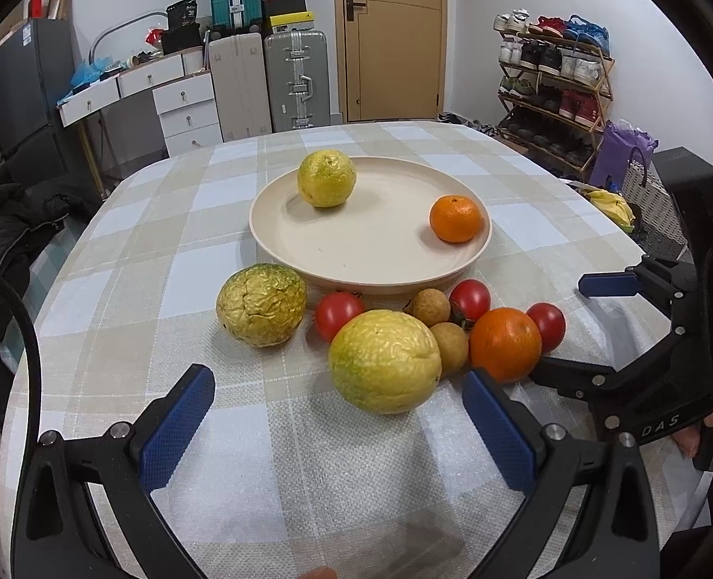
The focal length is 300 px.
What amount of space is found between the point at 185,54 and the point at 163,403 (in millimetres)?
2687

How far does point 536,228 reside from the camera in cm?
30.5

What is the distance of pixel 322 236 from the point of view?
0.928 feet

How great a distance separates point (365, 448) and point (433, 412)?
0.044m

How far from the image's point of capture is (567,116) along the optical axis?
4.197 feet

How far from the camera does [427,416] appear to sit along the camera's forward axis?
157 millimetres

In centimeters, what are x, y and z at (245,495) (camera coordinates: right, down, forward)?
(-5.6, 10.9, 12.0)

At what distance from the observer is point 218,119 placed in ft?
6.446

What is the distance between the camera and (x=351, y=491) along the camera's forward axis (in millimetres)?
126

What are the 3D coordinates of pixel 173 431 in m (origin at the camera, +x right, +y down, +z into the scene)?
(-0.054, 0.043, 0.069)

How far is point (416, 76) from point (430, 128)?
9.804 ft

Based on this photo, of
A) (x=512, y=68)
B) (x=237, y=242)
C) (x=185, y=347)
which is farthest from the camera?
(x=512, y=68)

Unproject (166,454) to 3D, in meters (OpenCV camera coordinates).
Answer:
(-0.053, 0.048, 0.062)

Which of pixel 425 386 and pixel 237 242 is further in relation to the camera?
pixel 237 242

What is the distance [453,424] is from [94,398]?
0.827 ft

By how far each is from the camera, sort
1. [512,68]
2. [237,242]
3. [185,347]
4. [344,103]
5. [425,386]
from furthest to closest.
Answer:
[344,103] → [512,68] → [237,242] → [185,347] → [425,386]

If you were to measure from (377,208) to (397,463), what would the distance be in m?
0.258

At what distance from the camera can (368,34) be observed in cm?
221.0

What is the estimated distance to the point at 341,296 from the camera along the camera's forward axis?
0.200 m

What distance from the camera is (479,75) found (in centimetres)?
230.3

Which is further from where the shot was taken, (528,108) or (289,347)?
(528,108)

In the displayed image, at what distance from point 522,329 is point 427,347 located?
0.199 ft

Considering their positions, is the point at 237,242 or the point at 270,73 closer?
the point at 237,242
